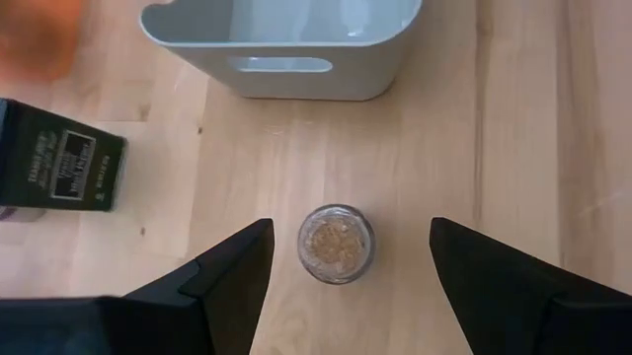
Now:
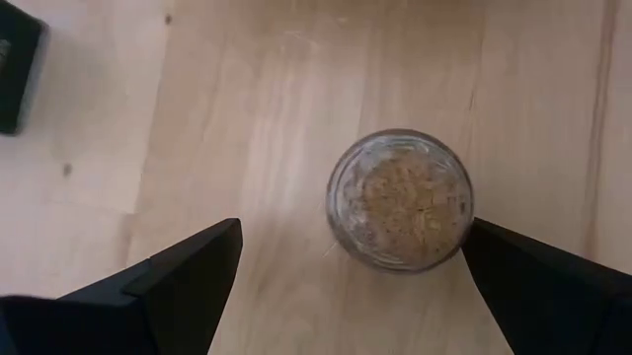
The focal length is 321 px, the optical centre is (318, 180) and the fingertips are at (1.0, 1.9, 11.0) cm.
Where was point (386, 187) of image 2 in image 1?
[323, 239]
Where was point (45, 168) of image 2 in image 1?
[130, 231]
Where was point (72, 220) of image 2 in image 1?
[147, 264]
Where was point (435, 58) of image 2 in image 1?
[370, 142]
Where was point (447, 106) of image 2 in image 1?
[380, 172]
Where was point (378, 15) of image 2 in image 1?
[332, 118]
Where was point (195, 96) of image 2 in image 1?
[219, 179]
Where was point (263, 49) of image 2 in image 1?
[259, 145]
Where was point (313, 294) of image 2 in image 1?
[303, 304]
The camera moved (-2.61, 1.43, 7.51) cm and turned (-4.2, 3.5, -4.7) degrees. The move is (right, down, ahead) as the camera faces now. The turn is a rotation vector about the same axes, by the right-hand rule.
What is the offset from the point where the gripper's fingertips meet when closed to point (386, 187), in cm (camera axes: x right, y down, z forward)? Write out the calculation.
Same point in image 1: (323, 239)
Lens distortion: small
Without the rotation = (323, 239) rotated by (4.2, -3.5, 4.7) degrees = (300, 214)
Disparity in x = 300 - 386 = -86 px
Pixels from centre = 300 - 318 = -18 px
Depth = (focal length * move right - pixels from centre * move ahead) / disparity = (321 * (-2.61) - (-18) * 7.51) / (-86) = (-837.81 - (-135.18)) / (-86) = -702.63 / (-86) = 8.2 cm
Right of the camera = (x - centre x) * depth / focal length = (386 - 318) * 8.2 / 321 = 1.7 cm
Down from the camera = (y - centre y) * depth / focal length = (187 - 180) * 8.2 / 321 = 0.2 cm
From the fingertips = (right, down, depth) - fingertips = (1.7, 0.2, 8.2) - (1.0, 1.9, 11.0) = (0.7, -1.7, -2.8) cm
Is that point where the fingertips would close? no
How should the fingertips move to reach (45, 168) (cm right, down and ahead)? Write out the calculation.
Same point in image 1: (130, 231)
Lens distortion: small
Without the rotation = (130, 231) rotated by (4.2, -3.5, 4.7) degrees = (101, 192)
Disparity in x = 101 - 45 = 56 px
Pixels from centre = 101 - 318 = -217 px
Depth = (focal length * move right - pixels from centre * move ahead) / disparity = (321 * (-2.61) - (-217) * 7.51) / 56 = (-837.81 - (-1629.67)) / 56 = 791.86 / 56 = 14.1 cm
Right of the camera = (x - centre x) * depth / focal length = (45 - 318) * 14.1 / 321 = -12.0 cm
Down from the camera = (y - centre y) * depth / focal length = (168 - 180) * 14.1 / 321 = -0.5 cm
From the fingertips = (right, down, depth) - fingertips = (-12.0, -0.5, 14.1) - (1.0, 1.9, 11.0) = (-13.0, -2.4, 3.1) cm
Is that point where the fingertips would close? no
